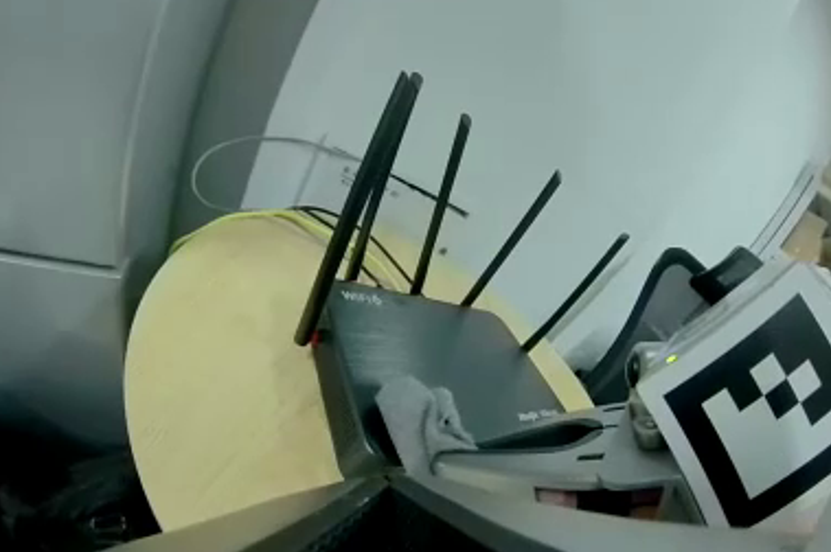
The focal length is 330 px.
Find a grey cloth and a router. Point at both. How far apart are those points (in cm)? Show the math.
Grey cloth: pixel (424, 419), depth ~ 19.6 cm
Router: pixel (369, 334), depth ~ 26.3 cm
Gap in the image plane ~ 6.1 cm
Depth gap = 26.3 - 19.6 = 6.7 cm
Distance = sqrt(gap in the image plane**2 + depth gap**2) = sqrt(6.1**2 + 6.7**2) = 9.1 cm
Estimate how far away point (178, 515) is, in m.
0.141
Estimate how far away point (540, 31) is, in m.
0.436
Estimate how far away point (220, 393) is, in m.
0.209
